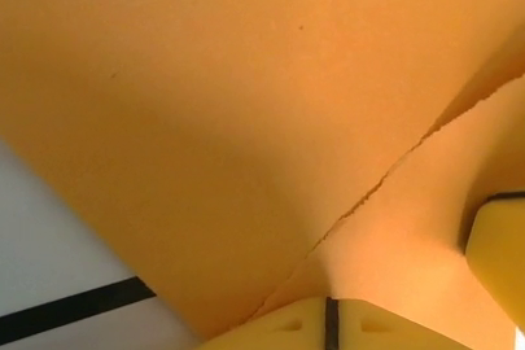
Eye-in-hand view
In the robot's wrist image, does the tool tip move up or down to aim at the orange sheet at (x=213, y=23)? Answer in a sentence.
For the fingers to point right at the orange sheet, the wrist-cam view says move up.
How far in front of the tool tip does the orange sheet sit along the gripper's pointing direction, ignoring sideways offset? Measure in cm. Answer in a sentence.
To be level with the orange sheet, the gripper must still advance 0.8 centimetres.
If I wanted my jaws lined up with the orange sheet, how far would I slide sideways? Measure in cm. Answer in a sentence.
The lateral shift required before the jaws line up with the orange sheet is 1.8 centimetres left.
